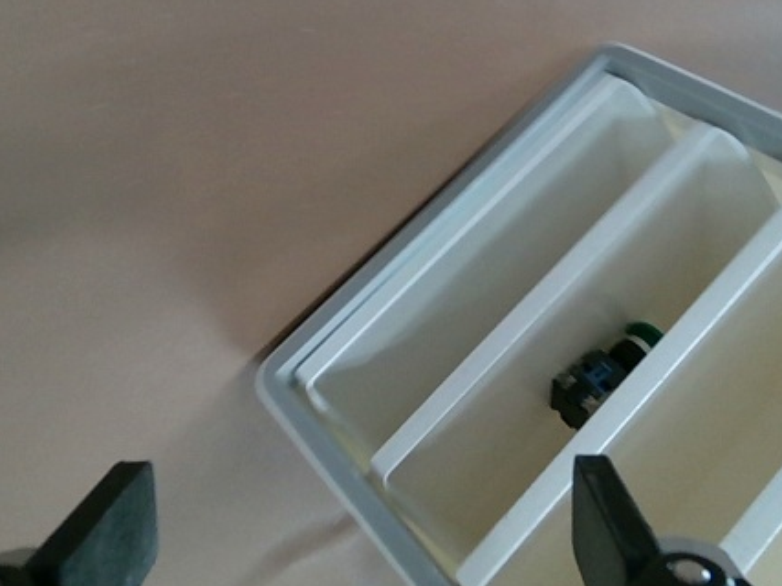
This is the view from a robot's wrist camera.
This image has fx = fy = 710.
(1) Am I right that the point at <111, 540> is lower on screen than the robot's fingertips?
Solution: yes
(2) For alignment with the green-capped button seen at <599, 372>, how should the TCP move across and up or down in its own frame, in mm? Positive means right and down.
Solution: [125, 64]
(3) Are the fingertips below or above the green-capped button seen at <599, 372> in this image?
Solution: below
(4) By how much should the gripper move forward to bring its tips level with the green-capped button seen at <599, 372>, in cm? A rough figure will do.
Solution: 27
